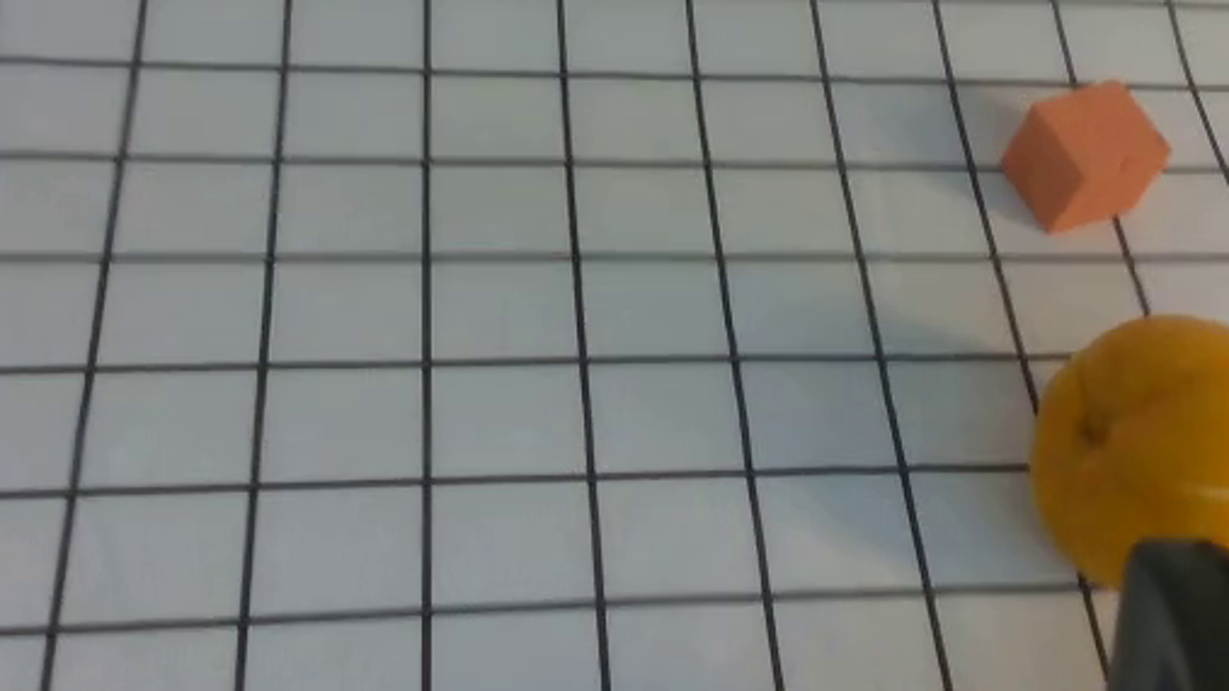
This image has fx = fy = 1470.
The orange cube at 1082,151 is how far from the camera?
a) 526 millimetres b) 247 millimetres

a

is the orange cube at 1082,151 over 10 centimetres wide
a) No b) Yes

a

